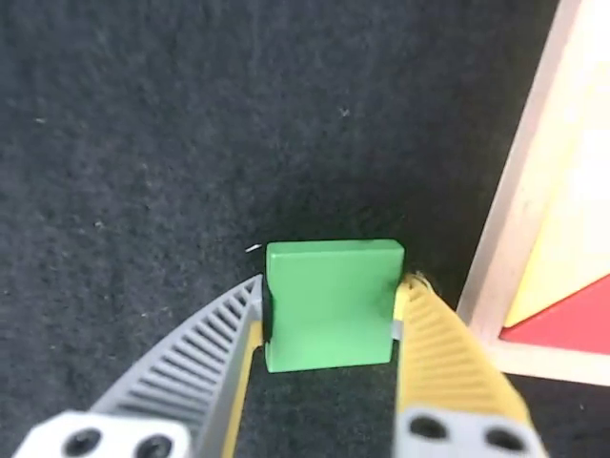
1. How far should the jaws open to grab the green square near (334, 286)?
1.2 in
